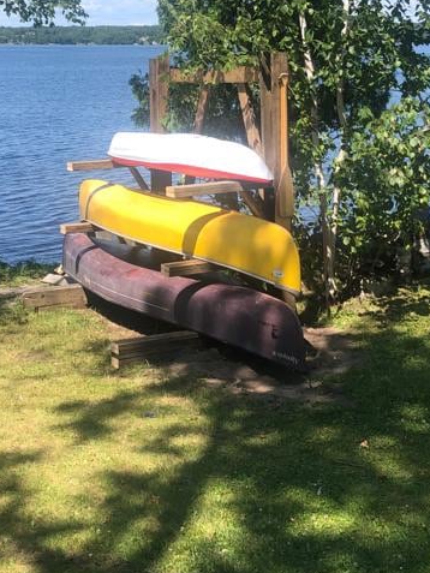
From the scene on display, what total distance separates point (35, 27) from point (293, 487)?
724cm

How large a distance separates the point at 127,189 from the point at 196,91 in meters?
2.27

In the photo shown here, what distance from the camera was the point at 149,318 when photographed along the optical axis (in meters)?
11.0

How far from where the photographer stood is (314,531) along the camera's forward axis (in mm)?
5788

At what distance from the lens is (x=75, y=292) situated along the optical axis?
1186 centimetres

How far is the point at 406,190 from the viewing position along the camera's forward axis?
10.1m

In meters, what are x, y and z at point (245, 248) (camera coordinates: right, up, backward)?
(0.34, 0.45, -9.62)

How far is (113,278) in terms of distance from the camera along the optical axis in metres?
10.7

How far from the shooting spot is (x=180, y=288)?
9744 millimetres

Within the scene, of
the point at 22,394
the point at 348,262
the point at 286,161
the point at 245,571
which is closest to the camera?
the point at 245,571

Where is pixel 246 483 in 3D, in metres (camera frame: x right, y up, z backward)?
(0.22, -1.43, -6.47)

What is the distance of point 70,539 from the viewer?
223 inches

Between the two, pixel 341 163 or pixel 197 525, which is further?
pixel 341 163

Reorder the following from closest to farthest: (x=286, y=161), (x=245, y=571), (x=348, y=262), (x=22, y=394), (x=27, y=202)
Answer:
1. (x=245, y=571)
2. (x=22, y=394)
3. (x=286, y=161)
4. (x=348, y=262)
5. (x=27, y=202)

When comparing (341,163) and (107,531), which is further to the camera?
(341,163)

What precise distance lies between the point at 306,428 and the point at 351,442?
47cm

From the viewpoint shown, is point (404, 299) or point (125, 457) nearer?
point (125, 457)

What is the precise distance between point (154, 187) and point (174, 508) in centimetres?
690

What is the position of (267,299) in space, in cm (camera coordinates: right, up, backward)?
(54, -12, -897)

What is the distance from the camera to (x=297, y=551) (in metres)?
5.55

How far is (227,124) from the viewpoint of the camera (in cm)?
1334

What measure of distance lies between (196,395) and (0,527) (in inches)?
115

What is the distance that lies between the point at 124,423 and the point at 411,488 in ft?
8.24
